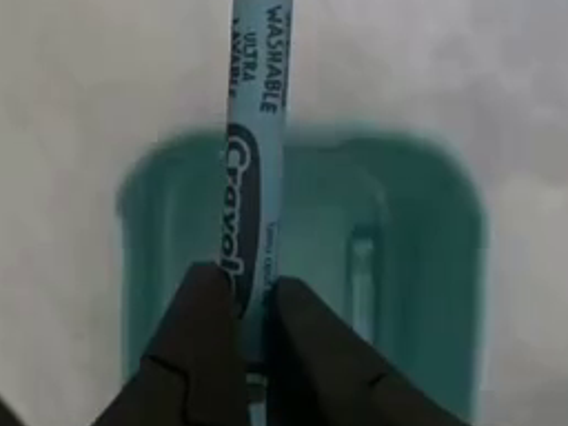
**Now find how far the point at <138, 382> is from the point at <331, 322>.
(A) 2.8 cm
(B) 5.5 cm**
(A)

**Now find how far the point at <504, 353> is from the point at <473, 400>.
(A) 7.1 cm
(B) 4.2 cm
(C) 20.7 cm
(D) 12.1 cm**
(A)

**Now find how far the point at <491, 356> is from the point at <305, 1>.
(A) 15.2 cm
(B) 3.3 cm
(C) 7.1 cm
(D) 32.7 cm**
(A)

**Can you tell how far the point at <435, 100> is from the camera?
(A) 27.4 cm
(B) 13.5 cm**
(A)

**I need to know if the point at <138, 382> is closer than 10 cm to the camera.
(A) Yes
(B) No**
(A)

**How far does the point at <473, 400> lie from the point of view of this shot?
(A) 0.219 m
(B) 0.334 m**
(A)

